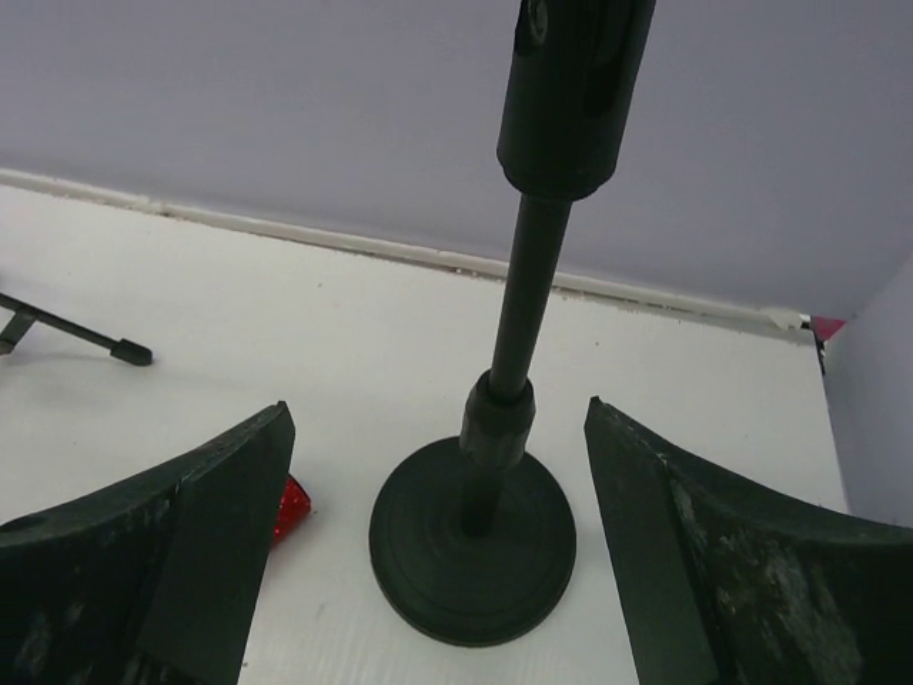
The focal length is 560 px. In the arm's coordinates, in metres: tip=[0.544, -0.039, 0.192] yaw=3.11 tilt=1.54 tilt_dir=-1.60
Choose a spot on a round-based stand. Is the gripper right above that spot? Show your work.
Round-based stand: pixel (467, 591)
Where the gripper would land: (427, 585)
Gap right in the image: about 0.019 m
Gap up in the image: about -0.002 m
Image right, in the arm's axes = (cos(yaw), sin(yaw)) = (cos(3.11), sin(3.11)) = (-1.000, 0.032)
Image up, in the arm's axes = (-sin(yaw), cos(yaw)) = (-0.032, -1.000)
Move = gap right * image right + gap up * image up = 0.019 * (-1.000, 0.032) + (-0.002) * (-0.032, -1.000) = (-0.019, 0.003) m
Target = tip + move = (0.544, -0.039) + (-0.019, 0.003) = (0.525, -0.036) m
Length of the move = sqrt((-0.019)^2 + 0.003^2) = 0.019 m
Lined up (within 0.02 m)? 0.019 < 0.02, so yes
